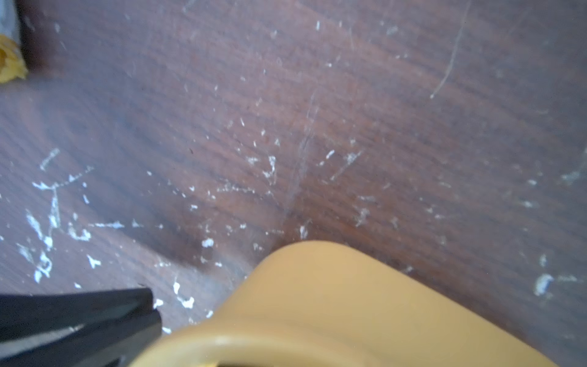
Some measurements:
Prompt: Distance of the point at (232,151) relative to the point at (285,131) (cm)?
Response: 2.9 cm

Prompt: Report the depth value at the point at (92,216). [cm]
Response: 13.4 cm

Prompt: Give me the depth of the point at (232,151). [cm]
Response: 10.3 cm

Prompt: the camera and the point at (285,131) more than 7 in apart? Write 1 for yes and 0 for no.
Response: 0

